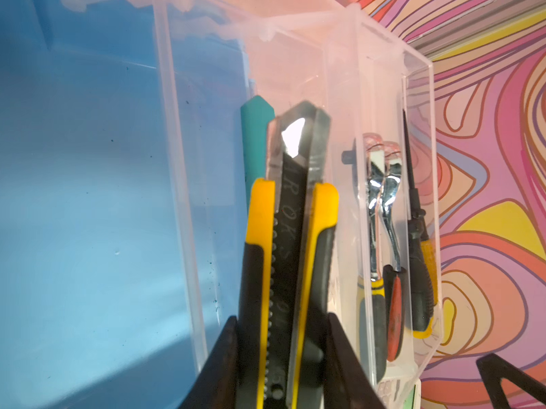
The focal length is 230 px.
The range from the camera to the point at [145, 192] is 6.8in.
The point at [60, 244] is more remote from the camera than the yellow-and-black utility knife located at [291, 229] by 2.5in.
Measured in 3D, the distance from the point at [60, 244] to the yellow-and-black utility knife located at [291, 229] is 6.0in.
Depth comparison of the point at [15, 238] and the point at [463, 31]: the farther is the point at [463, 31].
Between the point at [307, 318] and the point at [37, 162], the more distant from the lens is the point at [37, 162].
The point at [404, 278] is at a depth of 6.4in.
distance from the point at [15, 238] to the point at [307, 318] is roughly 6.7in
